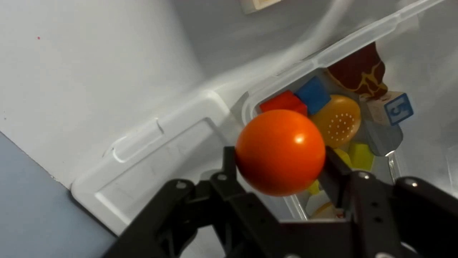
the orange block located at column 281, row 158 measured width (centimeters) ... 5
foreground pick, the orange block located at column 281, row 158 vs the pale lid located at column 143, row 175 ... orange block
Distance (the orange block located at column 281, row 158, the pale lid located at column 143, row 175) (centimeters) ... 22
